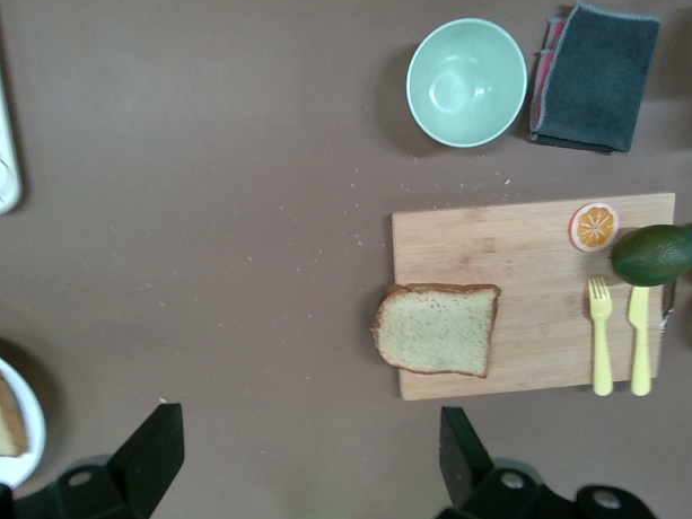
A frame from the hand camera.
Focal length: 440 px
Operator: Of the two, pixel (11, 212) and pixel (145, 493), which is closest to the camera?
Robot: Pixel (145, 493).
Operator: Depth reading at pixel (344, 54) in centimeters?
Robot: 46.9 centimetres.
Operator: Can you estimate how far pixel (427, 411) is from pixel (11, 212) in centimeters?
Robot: 56.0 centimetres.
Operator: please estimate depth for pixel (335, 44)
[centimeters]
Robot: 46.7 centimetres.
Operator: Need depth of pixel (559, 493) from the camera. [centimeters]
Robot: 61.3 centimetres.
